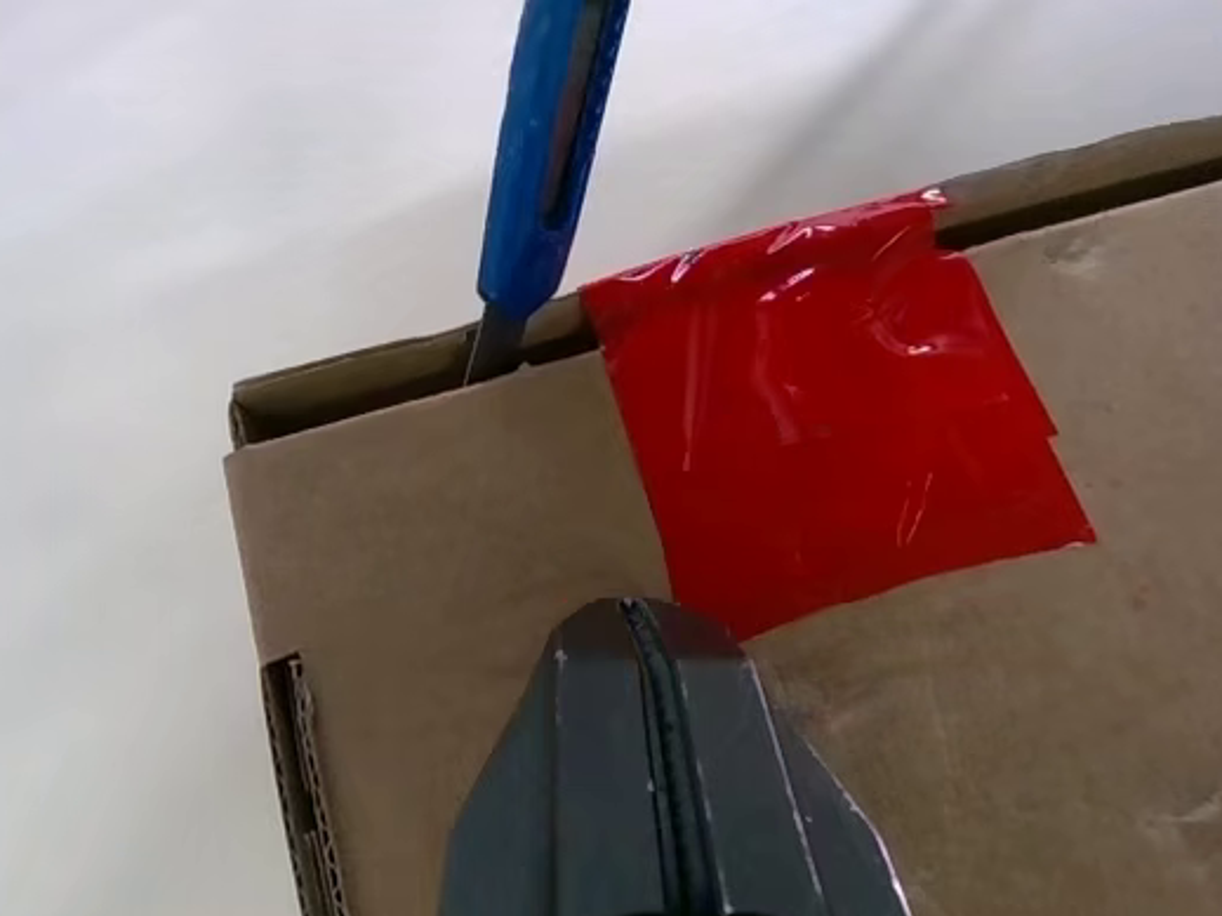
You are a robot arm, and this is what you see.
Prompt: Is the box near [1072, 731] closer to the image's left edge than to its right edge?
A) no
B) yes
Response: A) no

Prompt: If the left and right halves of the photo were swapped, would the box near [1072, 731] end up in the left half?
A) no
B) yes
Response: B) yes

